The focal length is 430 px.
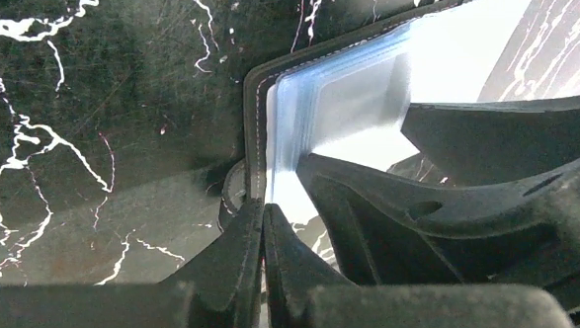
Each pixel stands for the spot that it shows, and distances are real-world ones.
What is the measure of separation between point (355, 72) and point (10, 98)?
0.117 m

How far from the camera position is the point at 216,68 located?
0.127 metres

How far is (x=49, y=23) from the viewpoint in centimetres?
9.0

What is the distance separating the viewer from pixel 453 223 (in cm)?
10.5

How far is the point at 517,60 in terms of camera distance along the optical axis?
27.2 cm

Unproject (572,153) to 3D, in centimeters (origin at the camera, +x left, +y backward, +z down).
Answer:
(-9.4, -14.6, -0.3)

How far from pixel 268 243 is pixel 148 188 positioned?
0.060m

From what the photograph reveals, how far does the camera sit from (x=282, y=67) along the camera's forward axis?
0.142 meters

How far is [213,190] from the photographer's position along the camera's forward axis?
0.171m

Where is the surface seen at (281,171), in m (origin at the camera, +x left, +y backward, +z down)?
(0.004, -0.180, 0.003)

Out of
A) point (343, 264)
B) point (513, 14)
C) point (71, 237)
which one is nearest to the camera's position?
point (71, 237)

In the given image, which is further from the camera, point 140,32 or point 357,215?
point 357,215

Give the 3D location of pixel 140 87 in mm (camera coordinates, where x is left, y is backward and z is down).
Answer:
(41, -115, -21)

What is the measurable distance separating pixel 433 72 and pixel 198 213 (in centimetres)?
12.8

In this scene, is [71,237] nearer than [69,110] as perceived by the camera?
No

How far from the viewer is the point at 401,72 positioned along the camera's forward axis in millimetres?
187

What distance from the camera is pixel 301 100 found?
0.515 feet

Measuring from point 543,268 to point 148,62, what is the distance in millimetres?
103

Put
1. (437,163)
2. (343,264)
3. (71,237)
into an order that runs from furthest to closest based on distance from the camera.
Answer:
1. (437,163)
2. (343,264)
3. (71,237)

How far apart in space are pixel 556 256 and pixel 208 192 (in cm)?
11.9

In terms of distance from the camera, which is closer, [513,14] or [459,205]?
[459,205]

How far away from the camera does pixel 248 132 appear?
155mm

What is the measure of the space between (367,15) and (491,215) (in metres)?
0.088
